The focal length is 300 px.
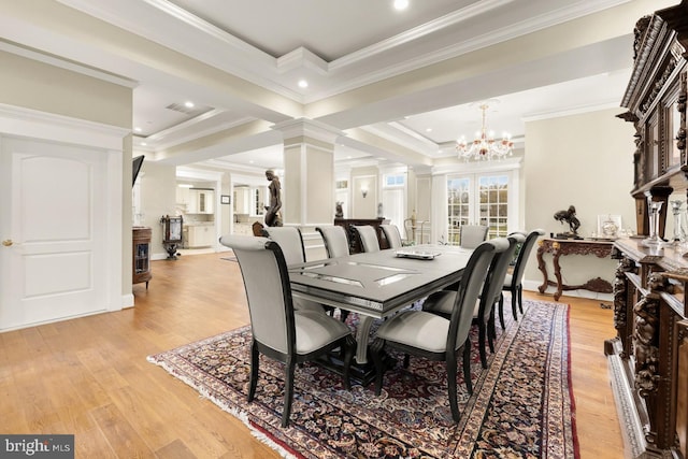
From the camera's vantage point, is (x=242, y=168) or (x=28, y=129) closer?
(x=28, y=129)

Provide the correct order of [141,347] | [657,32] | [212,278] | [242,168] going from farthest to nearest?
[242,168] > [212,278] > [141,347] > [657,32]

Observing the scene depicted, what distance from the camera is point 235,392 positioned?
1908 mm

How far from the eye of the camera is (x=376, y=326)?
3.12m

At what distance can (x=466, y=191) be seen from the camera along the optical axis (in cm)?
792

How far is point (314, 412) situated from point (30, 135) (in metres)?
3.74

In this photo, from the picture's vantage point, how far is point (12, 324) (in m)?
3.00

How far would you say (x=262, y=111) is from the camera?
407 cm

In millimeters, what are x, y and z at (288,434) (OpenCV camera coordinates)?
(-285, 1057, 1536)

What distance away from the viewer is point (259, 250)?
4.79ft

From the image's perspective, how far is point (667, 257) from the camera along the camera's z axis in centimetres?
143

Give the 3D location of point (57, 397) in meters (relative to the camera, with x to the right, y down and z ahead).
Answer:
(-1.81, 1.06, 1.89)

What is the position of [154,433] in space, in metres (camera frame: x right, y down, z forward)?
(-1.00, 1.07, 1.57)

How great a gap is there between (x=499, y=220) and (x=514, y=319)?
476 cm

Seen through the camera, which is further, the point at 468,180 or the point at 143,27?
the point at 468,180

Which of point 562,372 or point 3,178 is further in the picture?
point 3,178

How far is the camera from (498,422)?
1.64m

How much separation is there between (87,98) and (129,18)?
4.09 feet

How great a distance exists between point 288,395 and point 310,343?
0.91 ft

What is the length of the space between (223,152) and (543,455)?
23.0ft

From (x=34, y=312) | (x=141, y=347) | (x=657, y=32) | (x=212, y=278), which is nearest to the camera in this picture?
(x=657, y=32)

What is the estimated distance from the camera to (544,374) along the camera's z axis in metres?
2.16

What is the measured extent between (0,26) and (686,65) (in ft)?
14.2
